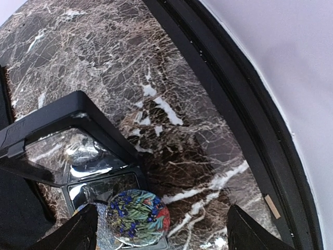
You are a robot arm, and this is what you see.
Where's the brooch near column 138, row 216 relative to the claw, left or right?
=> left
